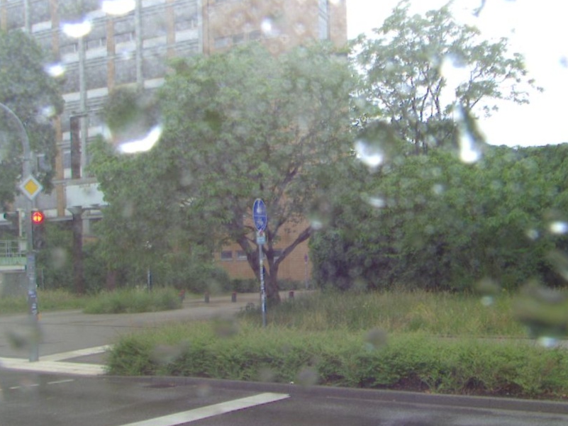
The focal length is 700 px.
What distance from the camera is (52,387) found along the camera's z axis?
1098 centimetres

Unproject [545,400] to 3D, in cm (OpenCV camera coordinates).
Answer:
(330, 226, 852)

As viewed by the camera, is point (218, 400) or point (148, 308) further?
point (148, 308)

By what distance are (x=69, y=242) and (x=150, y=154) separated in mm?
33169

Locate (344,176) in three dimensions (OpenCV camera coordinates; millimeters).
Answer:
(2096, -1172, 24351)

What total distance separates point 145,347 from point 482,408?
618cm

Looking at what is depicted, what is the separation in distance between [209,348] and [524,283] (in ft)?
54.3

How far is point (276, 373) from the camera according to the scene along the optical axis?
10.5m

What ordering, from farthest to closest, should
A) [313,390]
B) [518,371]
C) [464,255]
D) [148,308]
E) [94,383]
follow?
[148,308], [464,255], [94,383], [313,390], [518,371]

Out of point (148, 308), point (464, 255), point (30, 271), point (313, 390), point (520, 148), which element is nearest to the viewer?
point (313, 390)

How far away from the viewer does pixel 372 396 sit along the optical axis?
9373 millimetres

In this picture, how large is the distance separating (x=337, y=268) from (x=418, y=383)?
19822 mm

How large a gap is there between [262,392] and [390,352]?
2004 millimetres

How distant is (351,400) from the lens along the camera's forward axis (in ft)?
31.1

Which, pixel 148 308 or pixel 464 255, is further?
pixel 148 308

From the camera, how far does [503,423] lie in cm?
762

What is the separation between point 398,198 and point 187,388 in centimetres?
898

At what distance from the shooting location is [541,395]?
8.70 metres

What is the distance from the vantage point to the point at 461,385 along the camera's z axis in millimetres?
9197

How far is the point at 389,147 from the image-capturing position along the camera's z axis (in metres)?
19.2

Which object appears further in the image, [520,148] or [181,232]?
[520,148]

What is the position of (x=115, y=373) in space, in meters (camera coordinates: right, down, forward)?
(-3.06, 2.80, 12.43)

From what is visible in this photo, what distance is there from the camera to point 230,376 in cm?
1097
